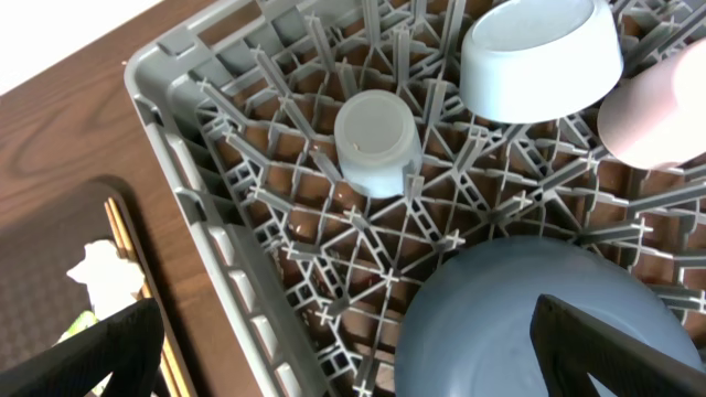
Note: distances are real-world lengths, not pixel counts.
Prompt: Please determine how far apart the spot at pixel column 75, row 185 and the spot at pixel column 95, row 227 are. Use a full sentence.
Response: distance from the spot at pixel column 75, row 185 to the spot at pixel column 95, row 227 is roughly 2.4in

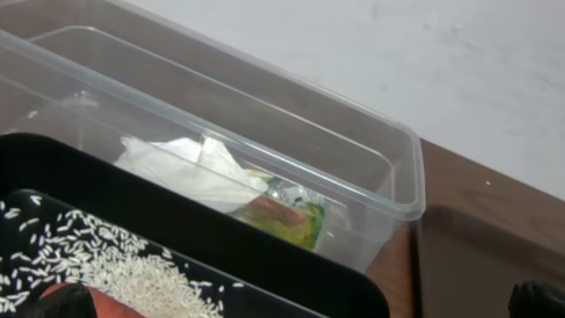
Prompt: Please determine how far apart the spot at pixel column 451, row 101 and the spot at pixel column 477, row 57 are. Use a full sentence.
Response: distance from the spot at pixel column 451, row 101 to the spot at pixel column 477, row 57 is roughly 2.6in

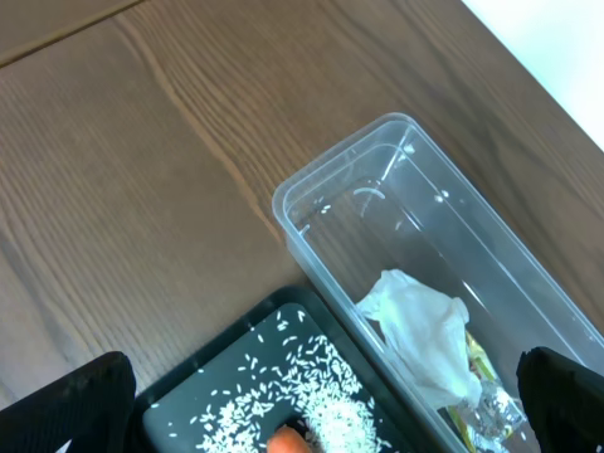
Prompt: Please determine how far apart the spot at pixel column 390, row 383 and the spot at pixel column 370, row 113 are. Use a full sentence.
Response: distance from the spot at pixel column 390, row 383 to the spot at pixel column 370, row 113 is roughly 10.6in

